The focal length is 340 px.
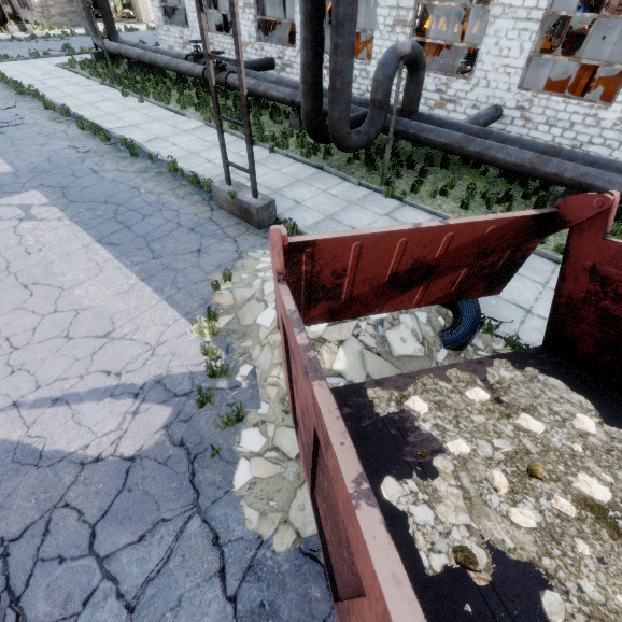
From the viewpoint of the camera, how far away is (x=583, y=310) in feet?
11.1

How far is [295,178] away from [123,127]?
791cm

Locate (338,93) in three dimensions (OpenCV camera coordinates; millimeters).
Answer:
(683, -5336, 8190)

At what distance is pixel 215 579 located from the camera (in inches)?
143

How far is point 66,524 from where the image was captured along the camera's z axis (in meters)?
4.03

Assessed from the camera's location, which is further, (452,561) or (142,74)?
(142,74)

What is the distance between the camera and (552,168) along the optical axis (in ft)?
27.1

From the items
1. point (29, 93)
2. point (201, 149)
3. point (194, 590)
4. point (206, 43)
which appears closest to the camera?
point (194, 590)

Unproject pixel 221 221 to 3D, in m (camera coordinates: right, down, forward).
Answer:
(-2.20, -2.24, 8.52)

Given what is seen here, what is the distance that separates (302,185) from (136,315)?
598 cm

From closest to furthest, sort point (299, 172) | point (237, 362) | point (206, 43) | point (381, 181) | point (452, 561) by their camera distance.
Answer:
point (452, 561) → point (237, 362) → point (206, 43) → point (381, 181) → point (299, 172)

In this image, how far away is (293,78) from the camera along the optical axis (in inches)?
684

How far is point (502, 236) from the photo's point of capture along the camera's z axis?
11.6ft

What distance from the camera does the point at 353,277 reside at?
3575mm

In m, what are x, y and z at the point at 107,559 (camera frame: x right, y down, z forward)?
(-2.11, 2.57, 3.77)

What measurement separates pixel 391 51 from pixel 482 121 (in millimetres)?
4104

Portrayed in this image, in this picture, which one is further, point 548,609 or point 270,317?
point 270,317

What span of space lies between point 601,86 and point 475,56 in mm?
10482

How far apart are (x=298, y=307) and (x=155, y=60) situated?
19.9 m

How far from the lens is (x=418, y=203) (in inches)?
353

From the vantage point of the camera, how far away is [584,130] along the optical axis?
1070cm

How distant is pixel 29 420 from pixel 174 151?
9.67 metres

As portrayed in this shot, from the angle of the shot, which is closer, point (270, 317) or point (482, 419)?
point (482, 419)
